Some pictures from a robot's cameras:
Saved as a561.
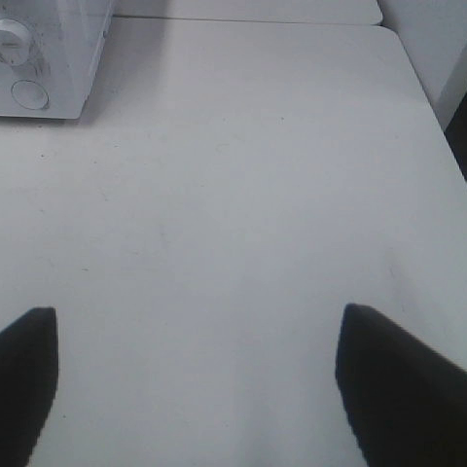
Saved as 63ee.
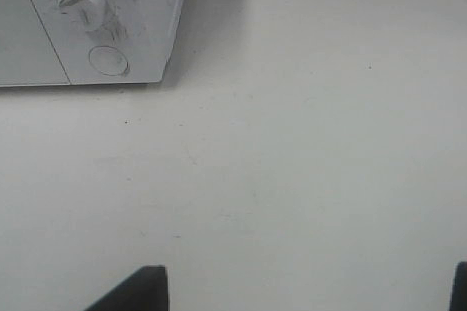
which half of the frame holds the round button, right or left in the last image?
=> left
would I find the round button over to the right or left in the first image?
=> left
